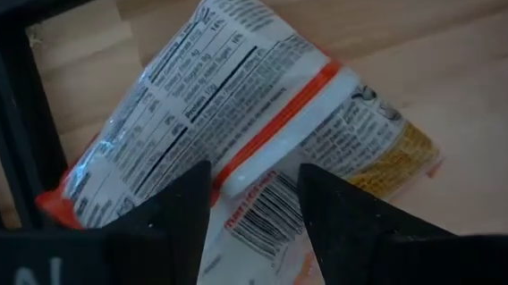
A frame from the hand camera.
What about the loose red-and-white Maruchan noodle packet located at (240, 116), within 50 millimetres of the jaw tips? Yes or no?

yes

